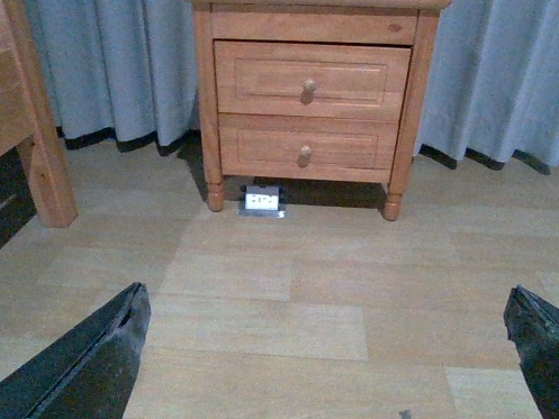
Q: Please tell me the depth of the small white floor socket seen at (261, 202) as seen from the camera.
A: 1103 mm
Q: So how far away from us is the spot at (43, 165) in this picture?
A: 928 mm
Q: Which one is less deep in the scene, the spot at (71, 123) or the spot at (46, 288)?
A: the spot at (46, 288)
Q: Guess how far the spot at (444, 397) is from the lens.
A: 660 mm
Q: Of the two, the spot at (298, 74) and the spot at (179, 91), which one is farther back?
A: the spot at (179, 91)
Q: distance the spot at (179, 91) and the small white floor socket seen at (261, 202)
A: 397 mm
